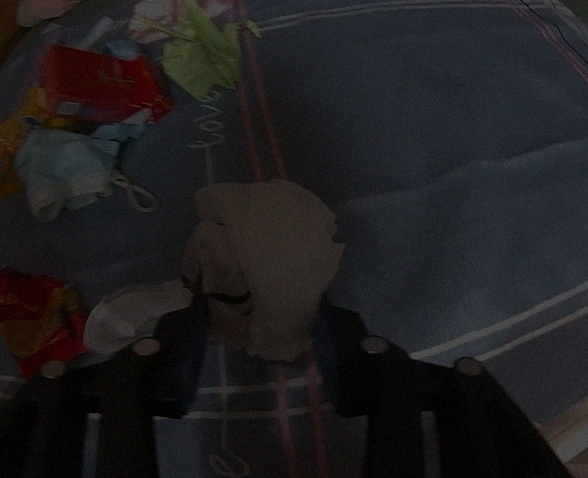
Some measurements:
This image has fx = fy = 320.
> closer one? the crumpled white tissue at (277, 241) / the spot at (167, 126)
the crumpled white tissue at (277, 241)
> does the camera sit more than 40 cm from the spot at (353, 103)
no
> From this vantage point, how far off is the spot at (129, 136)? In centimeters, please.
22.1 cm
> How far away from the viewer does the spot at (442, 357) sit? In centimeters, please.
13.4 cm
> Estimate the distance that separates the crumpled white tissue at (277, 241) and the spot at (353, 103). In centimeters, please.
14.4 cm
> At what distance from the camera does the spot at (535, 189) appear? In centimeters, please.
15.9 cm
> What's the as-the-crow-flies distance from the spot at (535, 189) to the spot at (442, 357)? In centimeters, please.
11.9 cm
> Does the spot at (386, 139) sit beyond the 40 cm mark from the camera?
no
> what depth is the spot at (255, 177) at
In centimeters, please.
19.3 cm
